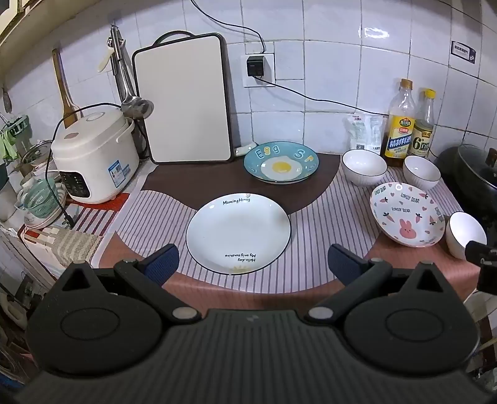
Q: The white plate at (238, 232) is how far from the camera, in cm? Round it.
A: 47 cm
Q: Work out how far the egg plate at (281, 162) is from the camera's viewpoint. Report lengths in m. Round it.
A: 0.65 m
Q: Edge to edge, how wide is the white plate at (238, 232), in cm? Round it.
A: 20 cm
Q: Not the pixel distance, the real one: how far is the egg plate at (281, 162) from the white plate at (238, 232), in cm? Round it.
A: 27 cm
